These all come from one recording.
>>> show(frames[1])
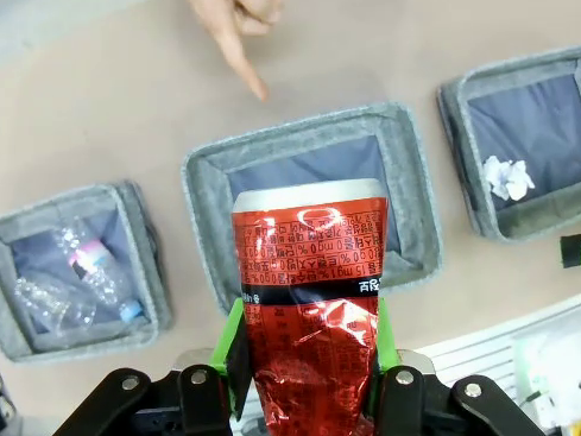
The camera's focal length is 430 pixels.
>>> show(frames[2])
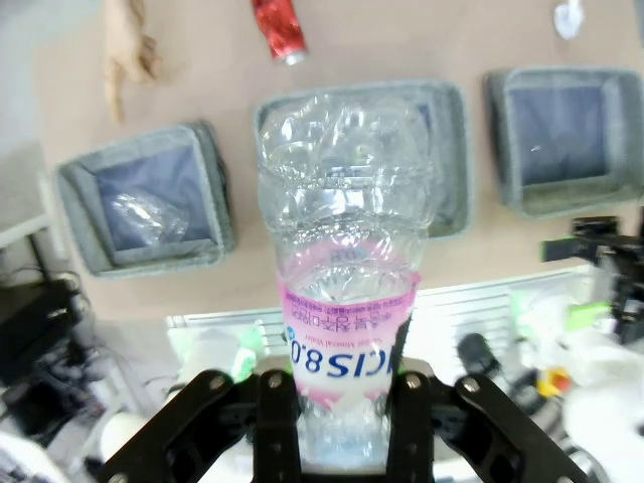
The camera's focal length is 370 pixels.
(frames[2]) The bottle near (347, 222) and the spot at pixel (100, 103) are 654 mm apart.
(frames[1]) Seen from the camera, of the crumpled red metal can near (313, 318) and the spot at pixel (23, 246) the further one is the spot at pixel (23, 246).
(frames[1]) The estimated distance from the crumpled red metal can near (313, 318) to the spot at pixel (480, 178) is 429 mm.
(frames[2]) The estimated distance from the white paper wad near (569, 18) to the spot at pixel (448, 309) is 646 mm.
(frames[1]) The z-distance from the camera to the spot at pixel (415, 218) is 557 mm.
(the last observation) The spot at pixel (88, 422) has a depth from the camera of 2043 mm.
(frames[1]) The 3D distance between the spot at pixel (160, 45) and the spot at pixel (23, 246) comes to 377 mm.
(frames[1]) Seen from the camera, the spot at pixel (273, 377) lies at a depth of 126 mm.
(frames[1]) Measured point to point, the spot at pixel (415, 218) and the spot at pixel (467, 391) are 473 mm apart.
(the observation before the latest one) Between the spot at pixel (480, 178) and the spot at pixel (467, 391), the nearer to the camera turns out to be the spot at pixel (467, 391).
